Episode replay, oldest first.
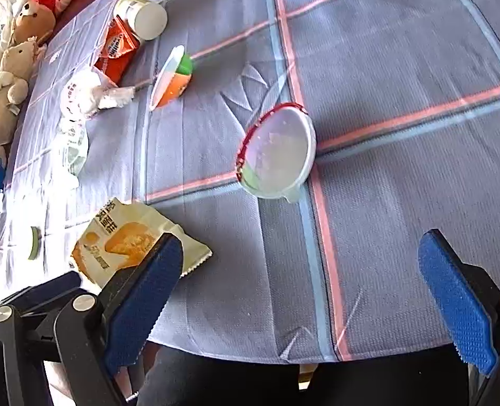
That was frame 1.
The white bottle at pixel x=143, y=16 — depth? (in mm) 347
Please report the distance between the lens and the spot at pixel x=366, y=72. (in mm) 218
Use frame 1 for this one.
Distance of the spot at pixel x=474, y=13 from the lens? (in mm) 177
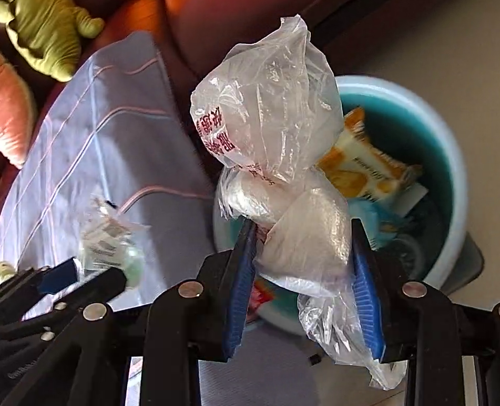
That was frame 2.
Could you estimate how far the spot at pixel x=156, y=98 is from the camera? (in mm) 470
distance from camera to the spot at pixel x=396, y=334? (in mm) 65
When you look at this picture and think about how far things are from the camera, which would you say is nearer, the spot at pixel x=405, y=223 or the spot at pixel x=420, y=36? spot at pixel x=405, y=223
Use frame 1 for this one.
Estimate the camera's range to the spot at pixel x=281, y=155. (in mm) 219
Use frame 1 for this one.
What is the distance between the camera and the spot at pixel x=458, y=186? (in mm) 170
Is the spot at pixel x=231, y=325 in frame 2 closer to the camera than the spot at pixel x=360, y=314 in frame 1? yes
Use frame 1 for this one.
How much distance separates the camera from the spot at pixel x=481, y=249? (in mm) 156
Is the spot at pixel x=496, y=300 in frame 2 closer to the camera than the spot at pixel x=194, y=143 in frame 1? no
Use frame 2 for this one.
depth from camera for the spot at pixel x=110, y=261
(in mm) 197
